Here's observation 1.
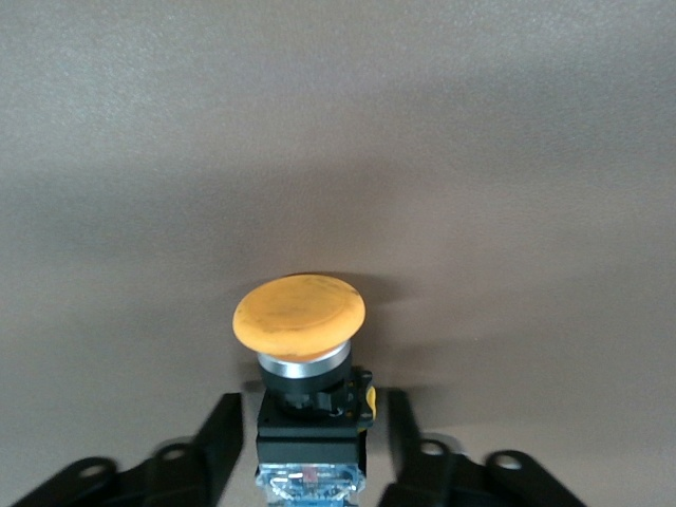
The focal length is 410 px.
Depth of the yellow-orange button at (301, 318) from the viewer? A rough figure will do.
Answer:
about 115 millimetres
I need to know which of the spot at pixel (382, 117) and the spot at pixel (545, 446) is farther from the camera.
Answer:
the spot at pixel (545, 446)
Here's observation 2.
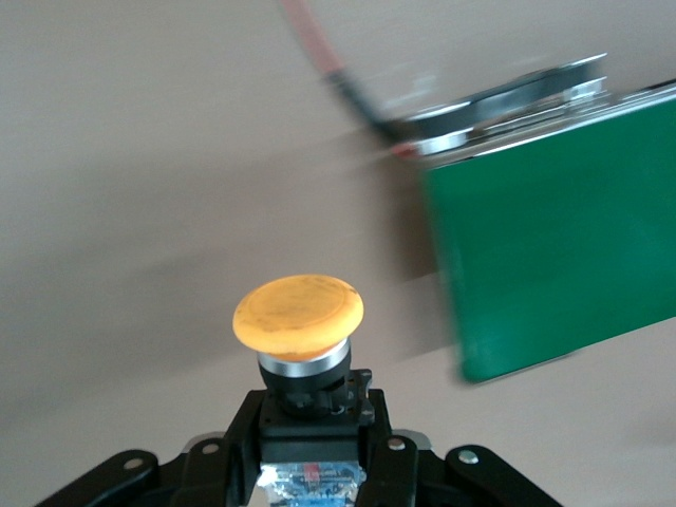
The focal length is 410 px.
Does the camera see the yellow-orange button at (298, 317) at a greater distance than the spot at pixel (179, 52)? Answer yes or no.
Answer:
no
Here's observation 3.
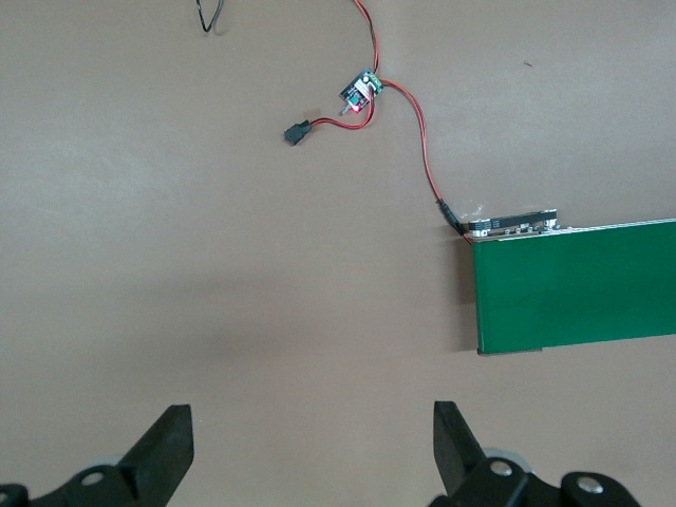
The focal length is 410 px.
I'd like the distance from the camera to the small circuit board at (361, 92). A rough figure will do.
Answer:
about 541 millimetres
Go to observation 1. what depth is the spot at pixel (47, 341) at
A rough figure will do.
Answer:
about 153 millimetres
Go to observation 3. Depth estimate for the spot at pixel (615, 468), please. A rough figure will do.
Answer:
about 635 millimetres
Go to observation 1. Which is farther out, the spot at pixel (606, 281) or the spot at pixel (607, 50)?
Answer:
the spot at pixel (606, 281)
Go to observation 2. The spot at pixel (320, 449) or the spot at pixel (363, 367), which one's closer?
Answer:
the spot at pixel (320, 449)
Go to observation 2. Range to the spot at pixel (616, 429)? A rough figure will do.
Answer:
about 423 millimetres
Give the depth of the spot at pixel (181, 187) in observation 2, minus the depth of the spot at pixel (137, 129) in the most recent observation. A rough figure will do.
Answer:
-309 millimetres
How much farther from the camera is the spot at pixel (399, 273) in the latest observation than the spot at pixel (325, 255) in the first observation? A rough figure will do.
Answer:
458 millimetres
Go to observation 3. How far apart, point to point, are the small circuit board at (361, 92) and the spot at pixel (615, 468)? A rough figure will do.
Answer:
about 686 millimetres
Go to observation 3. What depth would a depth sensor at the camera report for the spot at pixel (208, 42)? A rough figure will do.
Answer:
about 545 millimetres
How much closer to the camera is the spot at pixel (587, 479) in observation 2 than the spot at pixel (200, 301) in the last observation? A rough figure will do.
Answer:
157 millimetres
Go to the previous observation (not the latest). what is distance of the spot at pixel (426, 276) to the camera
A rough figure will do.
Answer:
about 312 millimetres
